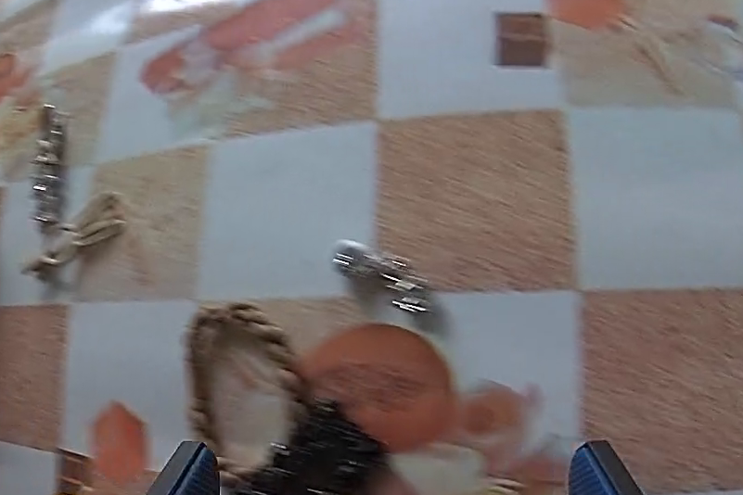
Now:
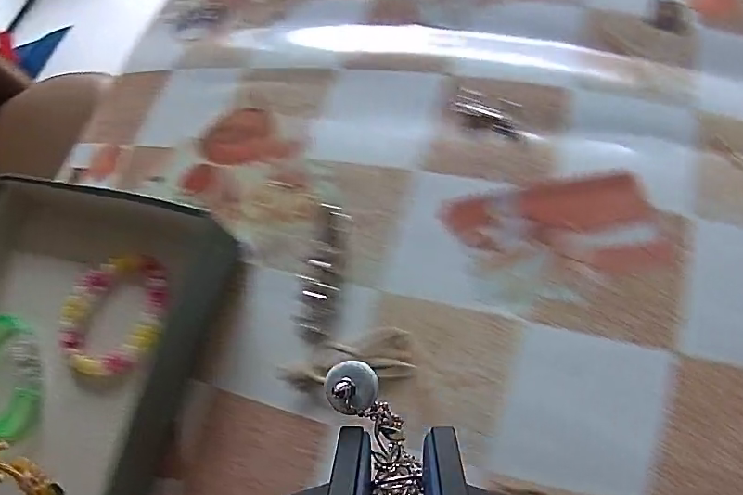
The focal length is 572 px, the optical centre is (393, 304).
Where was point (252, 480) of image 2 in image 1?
[22, 381]
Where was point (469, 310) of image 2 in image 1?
[167, 150]
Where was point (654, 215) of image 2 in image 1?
out of view
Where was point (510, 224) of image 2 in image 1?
[199, 60]
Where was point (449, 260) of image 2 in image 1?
[147, 113]
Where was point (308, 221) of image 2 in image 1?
[37, 129]
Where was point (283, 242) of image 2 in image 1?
[22, 156]
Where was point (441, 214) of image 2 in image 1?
[141, 76]
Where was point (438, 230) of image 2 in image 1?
[139, 91]
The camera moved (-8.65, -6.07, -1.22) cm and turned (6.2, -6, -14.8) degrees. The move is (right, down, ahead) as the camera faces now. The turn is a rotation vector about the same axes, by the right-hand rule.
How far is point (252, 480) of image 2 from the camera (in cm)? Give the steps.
Same point in image 1: (22, 381)
Lens distortion: too large to triangulate
Depth by eye ~ 24.1 cm
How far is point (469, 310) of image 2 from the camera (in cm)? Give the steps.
Same point in image 1: (167, 150)
Lens distortion: too large to triangulate
Depth by eye ~ 24.3 cm
